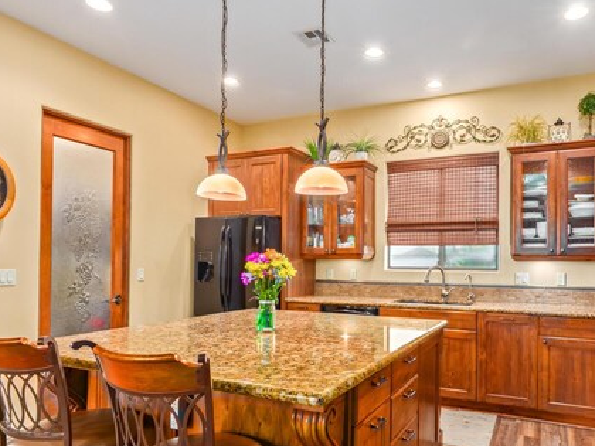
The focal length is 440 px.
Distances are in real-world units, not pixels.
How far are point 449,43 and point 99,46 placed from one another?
2894 mm

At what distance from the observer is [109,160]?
171 inches

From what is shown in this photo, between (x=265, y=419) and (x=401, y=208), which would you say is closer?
(x=265, y=419)

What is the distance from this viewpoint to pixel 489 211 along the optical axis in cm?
426

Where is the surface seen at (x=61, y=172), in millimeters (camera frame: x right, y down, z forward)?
(-1947, -409, 3953)

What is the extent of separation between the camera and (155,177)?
4.70 metres

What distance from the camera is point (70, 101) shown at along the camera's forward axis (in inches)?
156

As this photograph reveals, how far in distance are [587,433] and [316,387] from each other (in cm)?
299

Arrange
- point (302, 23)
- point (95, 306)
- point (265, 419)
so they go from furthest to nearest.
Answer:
point (95, 306), point (302, 23), point (265, 419)

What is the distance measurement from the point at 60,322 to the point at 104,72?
2223 millimetres

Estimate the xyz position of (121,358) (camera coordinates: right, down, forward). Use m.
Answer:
(-0.50, 0.40, 1.30)

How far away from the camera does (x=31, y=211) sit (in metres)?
3.65

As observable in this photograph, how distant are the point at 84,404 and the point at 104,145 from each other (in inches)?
108

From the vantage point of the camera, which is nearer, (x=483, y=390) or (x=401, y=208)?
(x=483, y=390)

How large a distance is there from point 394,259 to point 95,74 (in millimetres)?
3379

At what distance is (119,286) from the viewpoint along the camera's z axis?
170 inches

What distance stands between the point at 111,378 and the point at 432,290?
3.67 m

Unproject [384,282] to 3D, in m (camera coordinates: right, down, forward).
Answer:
(0.99, 0.68, 4.77)

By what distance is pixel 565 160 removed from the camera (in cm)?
367

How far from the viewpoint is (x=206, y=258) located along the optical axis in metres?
4.81

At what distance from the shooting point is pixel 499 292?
4.10 m

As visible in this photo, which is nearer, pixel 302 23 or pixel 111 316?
pixel 302 23

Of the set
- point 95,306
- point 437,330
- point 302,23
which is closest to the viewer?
point 437,330
